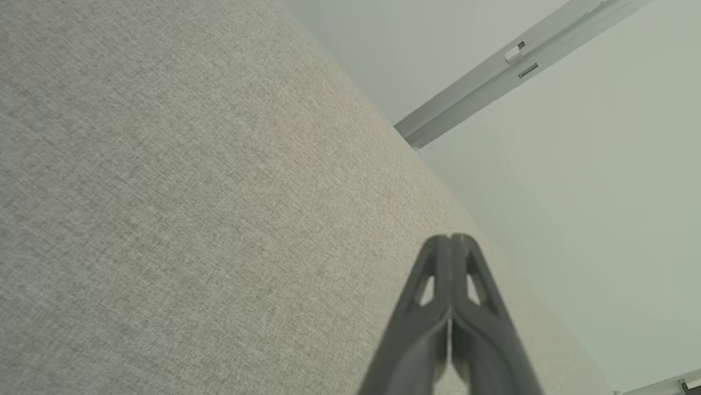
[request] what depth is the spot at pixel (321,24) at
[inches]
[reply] Approx. 28.5 inches.
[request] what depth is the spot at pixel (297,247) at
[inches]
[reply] Approx. 10.1 inches.
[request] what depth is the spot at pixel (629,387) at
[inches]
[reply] Approx. 43.1 inches.
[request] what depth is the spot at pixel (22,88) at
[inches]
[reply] Approx. 7.7 inches.
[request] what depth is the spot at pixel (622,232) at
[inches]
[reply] Approx. 32.6 inches.
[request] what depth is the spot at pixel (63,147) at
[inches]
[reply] Approx. 7.7 inches.
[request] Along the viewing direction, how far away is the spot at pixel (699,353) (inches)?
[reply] Approx. 38.3 inches.
